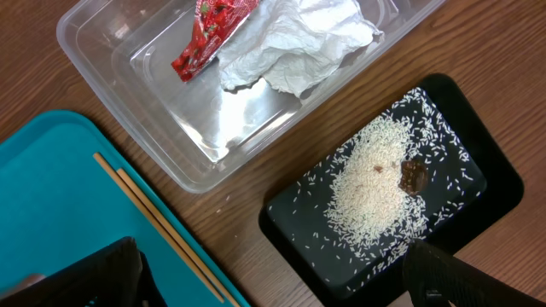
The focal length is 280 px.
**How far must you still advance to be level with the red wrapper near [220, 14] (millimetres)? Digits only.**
247

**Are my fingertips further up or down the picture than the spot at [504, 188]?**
down

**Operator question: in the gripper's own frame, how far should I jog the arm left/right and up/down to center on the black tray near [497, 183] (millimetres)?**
right 284; down 108

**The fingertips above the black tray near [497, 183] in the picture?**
no

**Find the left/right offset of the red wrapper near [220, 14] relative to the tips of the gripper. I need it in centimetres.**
left 5.3

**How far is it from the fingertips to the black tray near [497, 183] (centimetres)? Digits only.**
37.9

